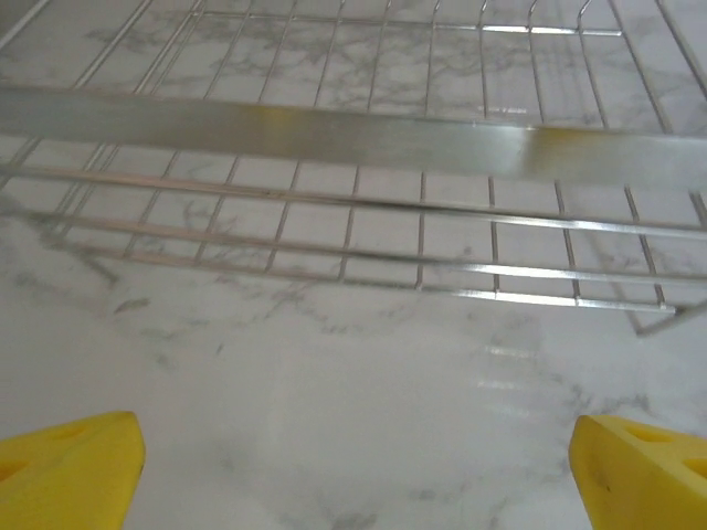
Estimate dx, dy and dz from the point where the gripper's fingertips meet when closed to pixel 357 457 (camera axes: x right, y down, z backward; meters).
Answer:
(0.001, 0.033, -0.064)

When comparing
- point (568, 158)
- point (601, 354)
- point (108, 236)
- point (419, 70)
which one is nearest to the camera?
point (568, 158)

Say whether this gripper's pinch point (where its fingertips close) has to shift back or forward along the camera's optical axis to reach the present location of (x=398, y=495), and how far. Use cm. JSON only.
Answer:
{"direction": "forward", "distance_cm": 5.7}

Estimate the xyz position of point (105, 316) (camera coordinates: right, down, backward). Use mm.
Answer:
(-110, 21, -192)

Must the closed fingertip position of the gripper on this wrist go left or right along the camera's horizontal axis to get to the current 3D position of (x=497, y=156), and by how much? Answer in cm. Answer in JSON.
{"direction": "right", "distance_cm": 3.0}

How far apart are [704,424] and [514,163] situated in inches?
5.67

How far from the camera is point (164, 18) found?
34.2cm

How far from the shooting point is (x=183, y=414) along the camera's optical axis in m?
0.167

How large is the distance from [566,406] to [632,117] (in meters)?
0.193

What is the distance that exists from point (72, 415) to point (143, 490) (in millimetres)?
44

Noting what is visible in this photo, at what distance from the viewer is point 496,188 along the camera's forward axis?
231 mm

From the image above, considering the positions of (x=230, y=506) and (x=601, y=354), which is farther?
(x=601, y=354)

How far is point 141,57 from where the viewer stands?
0.311 m

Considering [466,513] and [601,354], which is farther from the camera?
[601,354]

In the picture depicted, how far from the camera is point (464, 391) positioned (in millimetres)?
170

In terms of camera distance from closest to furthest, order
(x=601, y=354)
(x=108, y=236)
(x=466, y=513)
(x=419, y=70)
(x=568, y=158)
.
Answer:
(x=568, y=158), (x=466, y=513), (x=601, y=354), (x=108, y=236), (x=419, y=70)

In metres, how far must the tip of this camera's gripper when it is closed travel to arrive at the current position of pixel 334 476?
0.072

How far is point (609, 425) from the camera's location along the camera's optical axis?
0.082 m

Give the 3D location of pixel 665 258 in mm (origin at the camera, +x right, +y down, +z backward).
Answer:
(147, -5, -203)

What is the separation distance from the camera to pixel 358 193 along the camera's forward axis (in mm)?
230

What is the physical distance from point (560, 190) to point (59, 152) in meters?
0.283

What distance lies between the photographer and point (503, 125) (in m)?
0.085

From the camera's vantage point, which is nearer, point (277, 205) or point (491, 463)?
point (491, 463)

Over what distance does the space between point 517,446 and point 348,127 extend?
0.132 metres

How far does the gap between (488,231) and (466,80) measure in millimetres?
128

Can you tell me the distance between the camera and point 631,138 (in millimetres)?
84

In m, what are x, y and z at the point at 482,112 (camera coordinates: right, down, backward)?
(0.079, -0.097, -0.267)
